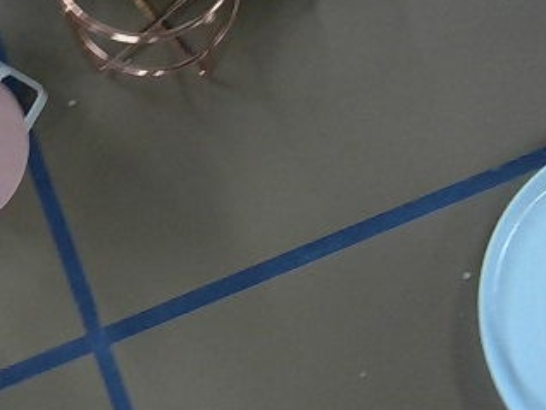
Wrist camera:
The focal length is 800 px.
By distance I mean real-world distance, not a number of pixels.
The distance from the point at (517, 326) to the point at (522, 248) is 4.1 centimetres.
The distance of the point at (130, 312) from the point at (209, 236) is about 5.9 centimetres.
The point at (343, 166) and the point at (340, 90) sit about 4.3 centimetres from each other.
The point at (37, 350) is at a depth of 42.7 centimetres.
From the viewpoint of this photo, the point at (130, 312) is 43.3 centimetres away.
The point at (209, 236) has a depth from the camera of 44.0 centimetres.
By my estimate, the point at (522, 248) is 45.4 centimetres from the camera.
